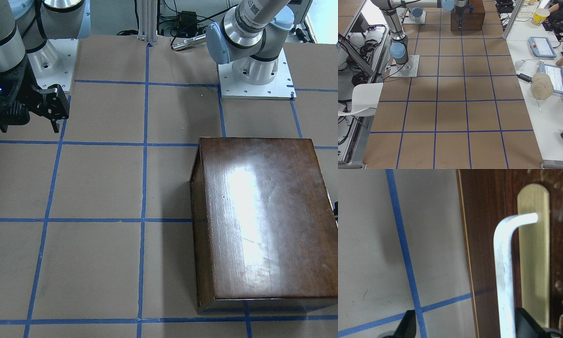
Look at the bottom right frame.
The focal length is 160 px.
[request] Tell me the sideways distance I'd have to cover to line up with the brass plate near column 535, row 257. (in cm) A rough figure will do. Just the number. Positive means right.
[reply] +6
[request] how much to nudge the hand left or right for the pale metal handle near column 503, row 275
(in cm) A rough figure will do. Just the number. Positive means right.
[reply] +3
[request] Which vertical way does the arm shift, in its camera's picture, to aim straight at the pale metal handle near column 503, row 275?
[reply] up
